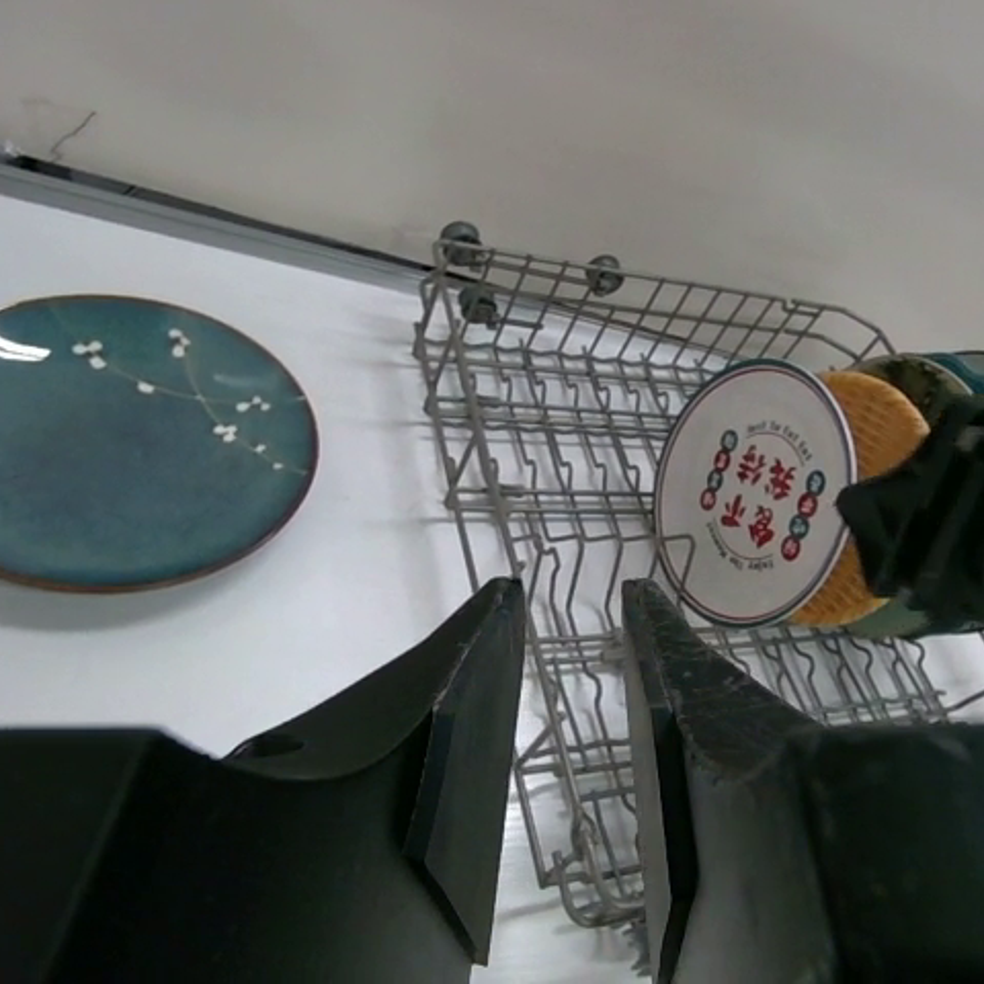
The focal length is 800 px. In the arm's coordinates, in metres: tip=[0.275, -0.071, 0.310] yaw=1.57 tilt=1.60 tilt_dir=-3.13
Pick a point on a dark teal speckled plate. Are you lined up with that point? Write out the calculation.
Dark teal speckled plate: pixel (128, 445)
Going straight down, the gripper lands at: (335, 945)
Gap right in the image ≈ -0.171 m
Gap up in the image ≈ 0.244 m
Image right, in the arm's axes = (cos(yaw), sin(yaw)) = (cos(1.57), sin(1.57)) = (0.001, 1.000)
Image up, in the arm's axes = (-sin(yaw), cos(yaw)) = (-1.000, 0.001)
Move = gap right × image right + gap up × image up = -0.171 × (0.001, 1.000) + 0.244 × (-1.000, 0.001) = (-0.244, -0.171) m
Target = tip + move = (0.275, -0.071) + (-0.244, -0.171) = (0.031, -0.242) m
Length of the move = √((-0.244)² + (-0.171)²) = 0.298 m
Lined up (within 0.02 m)? 0.298 ≥ 0.02, so no
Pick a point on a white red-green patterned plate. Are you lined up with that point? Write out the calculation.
White red-green patterned plate: pixel (755, 466)
Going straight down, the gripper lands at: (335, 945)
Gap right in the image ≈ 0.203 m
Gap up in the image ≈ 0.283 m
Image right, in the arm's axes = (cos(yaw), sin(yaw)) = (cos(1.57), sin(1.57)) = (0.001, 1.000)
Image up, in the arm's axes = (-sin(yaw), cos(yaw)) = (-1.000, 0.001)
Move = gap right × image right + gap up × image up = 0.203 × (0.001, 1.000) + 0.283 × (-1.000, 0.001) = (-0.283, 0.203) m
Target = tip + move = (0.275, -0.071) + (-0.283, 0.203) = (-0.008, 0.132) m
Length of the move = √((-0.283)² + 0.203²) = 0.348 m
Lined up (within 0.02 m)? 0.348 ≥ 0.02, so no
